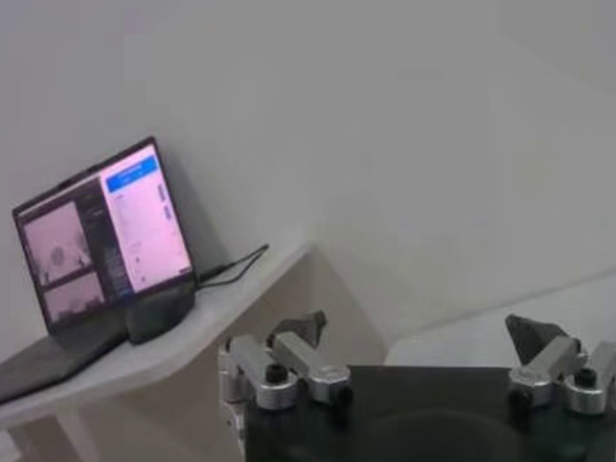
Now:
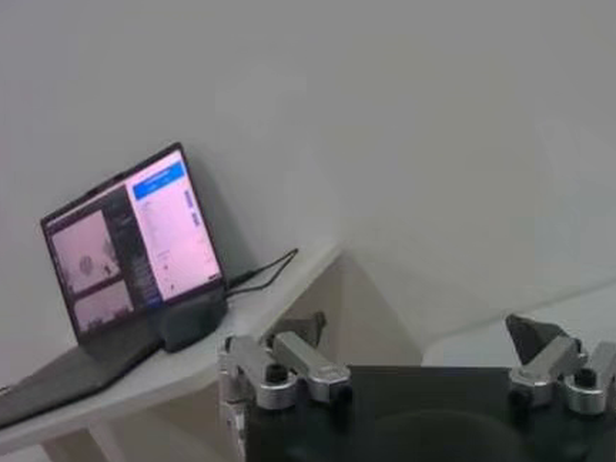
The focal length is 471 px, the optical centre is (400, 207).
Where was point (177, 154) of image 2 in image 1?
[150, 148]
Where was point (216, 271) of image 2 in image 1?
[186, 265]
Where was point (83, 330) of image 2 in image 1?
[54, 320]
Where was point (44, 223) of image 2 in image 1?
[17, 212]
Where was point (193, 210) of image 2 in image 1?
[165, 204]
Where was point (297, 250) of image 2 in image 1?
[267, 246]
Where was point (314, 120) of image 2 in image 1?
[286, 119]
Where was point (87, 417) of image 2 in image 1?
[54, 404]
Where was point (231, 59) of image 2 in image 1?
[206, 56]
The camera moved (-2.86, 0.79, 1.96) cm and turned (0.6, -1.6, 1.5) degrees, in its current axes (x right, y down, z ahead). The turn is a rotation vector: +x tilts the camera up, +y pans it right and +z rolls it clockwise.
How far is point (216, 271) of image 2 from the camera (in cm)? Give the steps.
In image 1: (186, 265)
Lens distortion: small
With the camera's turn undone = (186, 265) rotated by (-0.6, 1.6, -1.5) degrees = (203, 275)
Disparity in x = 203 - 216 = -13 px
Pixels from centre = 203 - 400 = -197 px
Depth = (focal length × move right - pixels from centre × move ahead) / disparity = (471 × (-2.86) - (-197) × 1.96) / (-13) = (-1347.06 - (-386.12)) / (-13) = -960.94 / (-13) = 73.9 cm
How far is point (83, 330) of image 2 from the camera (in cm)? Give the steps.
In image 1: (54, 320)
Lens distortion: small
With the camera's turn undone = (54, 320) rotated by (-0.6, 1.6, -1.5) degrees = (76, 332)
Disparity in x = 76 - 83 = -7 px, too small to triangulate
Depth ≈ 84.3 cm
